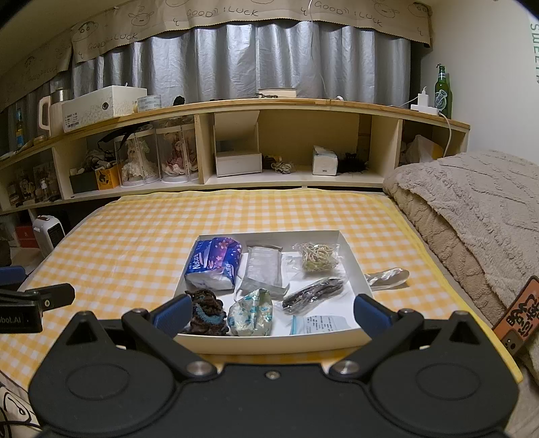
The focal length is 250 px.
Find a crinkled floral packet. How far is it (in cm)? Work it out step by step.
Position in the image: (251, 313)
Opposite edges: (228, 312), (273, 312)
Size in the image = 273 − 228 = 45 px
Physical size ≈ 6.8 cm
Depth = focal length × physical size / size in the image = 250 × 6.8 / 45 = 37.8 cm
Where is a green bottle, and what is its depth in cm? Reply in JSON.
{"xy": [443, 91], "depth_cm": 77.6}
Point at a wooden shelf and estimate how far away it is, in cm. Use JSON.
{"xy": [270, 104], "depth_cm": 72.0}
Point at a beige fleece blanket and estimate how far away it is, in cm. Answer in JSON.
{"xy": [472, 216], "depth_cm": 44.1}
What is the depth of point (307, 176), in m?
0.916
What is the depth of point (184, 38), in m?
0.830
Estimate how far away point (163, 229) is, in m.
0.639
